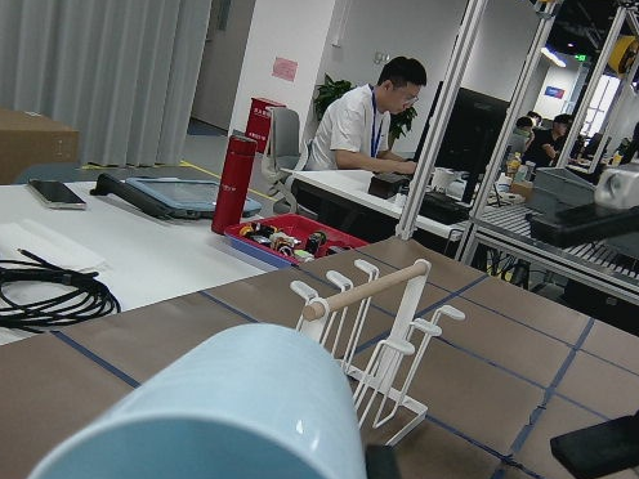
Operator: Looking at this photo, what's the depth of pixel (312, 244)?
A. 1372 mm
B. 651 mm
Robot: A
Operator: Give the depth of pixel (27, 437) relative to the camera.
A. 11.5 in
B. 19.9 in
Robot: B
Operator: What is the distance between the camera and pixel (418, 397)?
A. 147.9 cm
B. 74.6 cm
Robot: B
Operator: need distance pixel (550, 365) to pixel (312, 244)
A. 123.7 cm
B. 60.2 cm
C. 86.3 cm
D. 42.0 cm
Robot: B
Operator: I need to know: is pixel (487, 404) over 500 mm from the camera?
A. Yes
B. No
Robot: A
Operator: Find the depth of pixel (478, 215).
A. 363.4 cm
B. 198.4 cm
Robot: B
